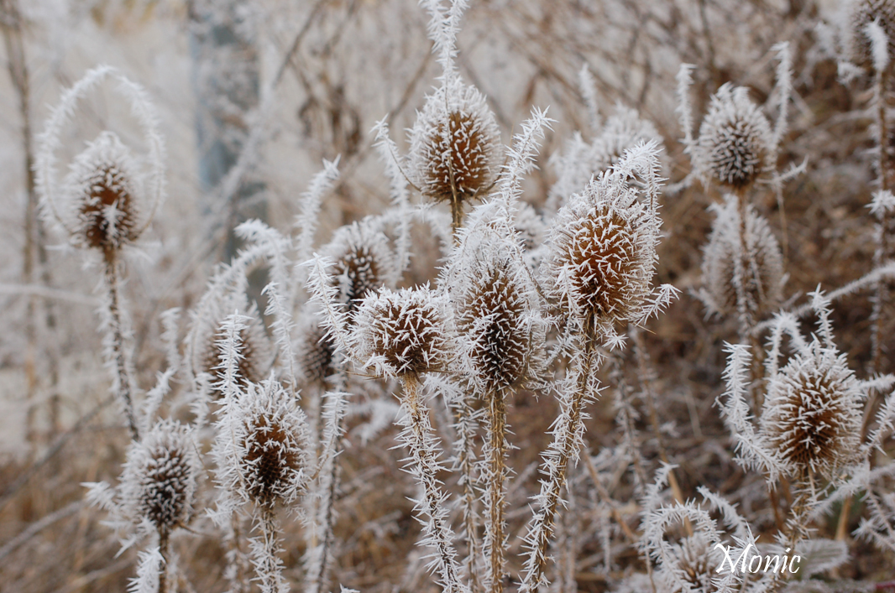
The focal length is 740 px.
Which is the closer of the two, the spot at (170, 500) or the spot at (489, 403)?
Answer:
The spot at (489, 403)
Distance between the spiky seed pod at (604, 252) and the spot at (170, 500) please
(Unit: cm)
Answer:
24.3 centimeters
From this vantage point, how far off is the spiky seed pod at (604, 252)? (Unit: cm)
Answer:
28.6 centimeters
